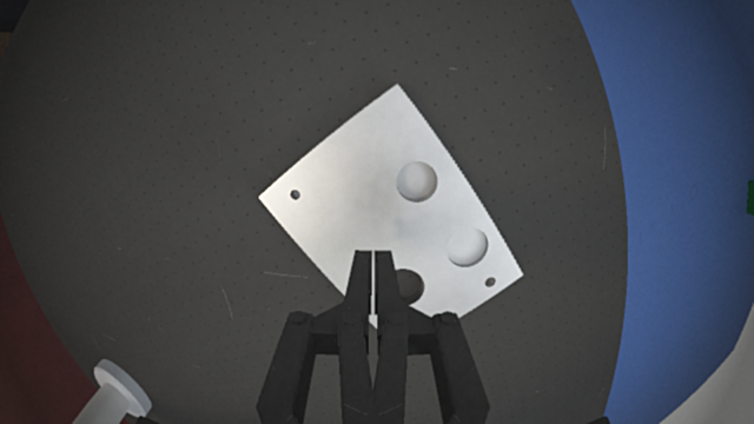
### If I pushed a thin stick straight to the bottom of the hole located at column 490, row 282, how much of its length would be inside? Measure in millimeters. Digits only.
5

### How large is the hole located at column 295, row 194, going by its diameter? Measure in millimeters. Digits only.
5

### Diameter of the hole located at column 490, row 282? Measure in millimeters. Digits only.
7

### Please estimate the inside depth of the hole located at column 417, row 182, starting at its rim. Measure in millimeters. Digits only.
8

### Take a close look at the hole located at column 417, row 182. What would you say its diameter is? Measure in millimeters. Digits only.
20

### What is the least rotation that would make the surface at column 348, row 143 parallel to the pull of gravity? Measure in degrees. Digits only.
90

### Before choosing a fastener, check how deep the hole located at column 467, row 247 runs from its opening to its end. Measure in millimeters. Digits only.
3

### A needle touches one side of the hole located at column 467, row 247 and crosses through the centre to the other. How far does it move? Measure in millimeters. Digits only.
23

